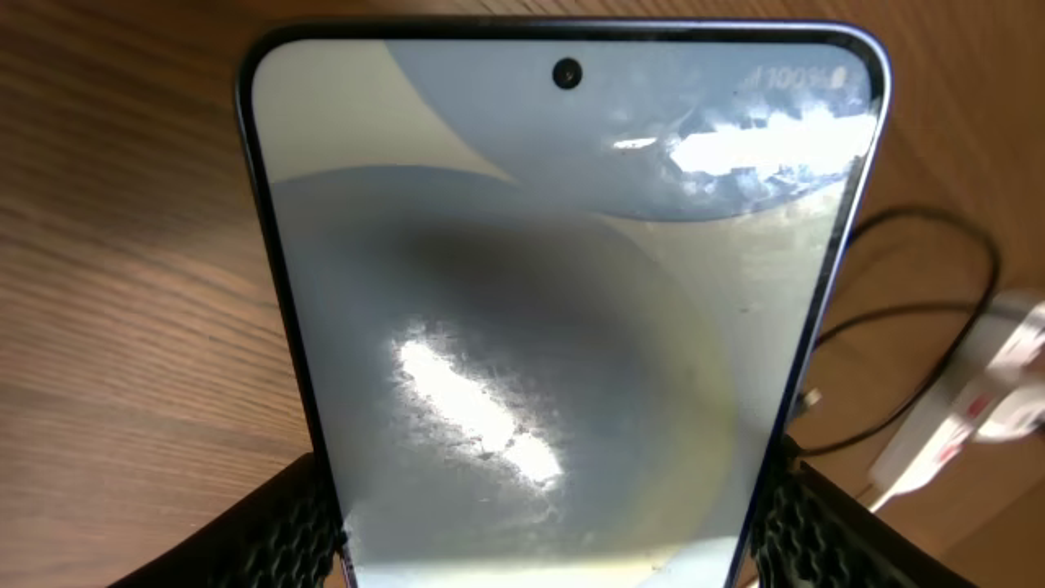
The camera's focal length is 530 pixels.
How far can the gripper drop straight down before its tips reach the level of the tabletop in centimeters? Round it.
13 cm

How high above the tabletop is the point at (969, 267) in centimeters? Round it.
0 cm

